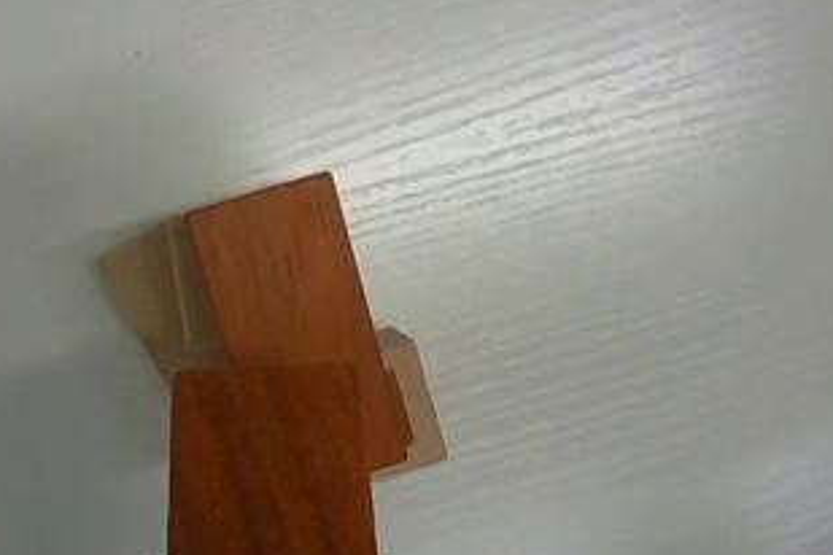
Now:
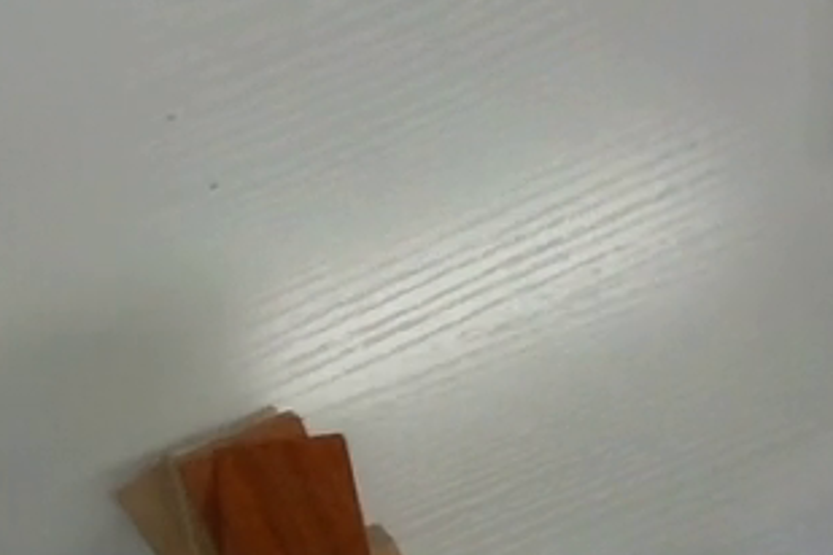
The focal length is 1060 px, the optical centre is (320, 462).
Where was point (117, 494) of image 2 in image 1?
[97, 262]
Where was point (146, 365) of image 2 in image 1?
[149, 118]
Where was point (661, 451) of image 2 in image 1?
[712, 283]
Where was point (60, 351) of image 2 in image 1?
[51, 90]
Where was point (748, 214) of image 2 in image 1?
out of view
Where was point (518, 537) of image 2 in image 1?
[543, 362]
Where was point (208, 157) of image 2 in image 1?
out of view
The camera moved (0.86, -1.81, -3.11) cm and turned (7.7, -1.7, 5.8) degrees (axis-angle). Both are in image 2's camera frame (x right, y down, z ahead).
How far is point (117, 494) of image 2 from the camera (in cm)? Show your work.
Match in image 1: (97, 262)
Lens distortion: small
Without the rotation = (97, 262) rotated by (-7.7, 1.7, -5.8) degrees = (121, 429)
Disparity in y = 429 − 494 = -65 px
Pixels from centre = 429 − 462 = -33 px
Depth = (focal length × move down − pixels from centre × move ahead) / disparity = (1060 × (-1.81) − (-33) × (-3.11)) / (-65) = (-1918.6 − 102.63) / (-65) = -2021.23 / (-65) = 31.1 cm
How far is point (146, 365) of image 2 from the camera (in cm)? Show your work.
Match in image 1: (149, 118)
Lens distortion: small
Without the rotation = (149, 118) rotated by (-7.7, 1.7, -5.8) degrees = (161, 287)
Disparity in y = 287 − 365 = -78 px
Pixels from centre = 287 − 462 = -175 px
Depth = (focal length × move down − pixels from centre × move ahead) / disparity = (1060 × (-1.81) − (-175) × (-3.11)) / (-78) = (-1918.6 − 544.25) / (-78) = -2462.85 / (-78) = 31.6 cm
